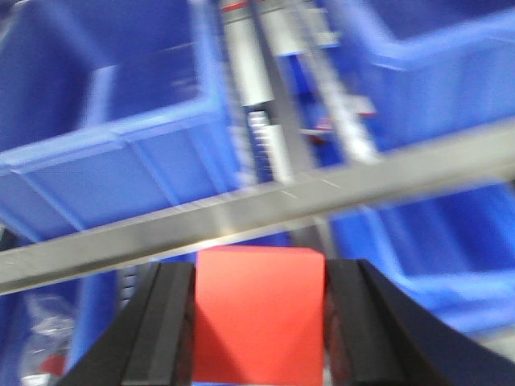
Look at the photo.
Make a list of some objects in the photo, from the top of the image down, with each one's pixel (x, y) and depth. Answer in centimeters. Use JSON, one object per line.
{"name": "blue plastic bin", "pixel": [429, 68], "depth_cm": 45.1}
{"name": "blue plastic bin", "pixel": [112, 110], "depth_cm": 77.5}
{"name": "metal shelf rack", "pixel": [484, 154], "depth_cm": 54.9}

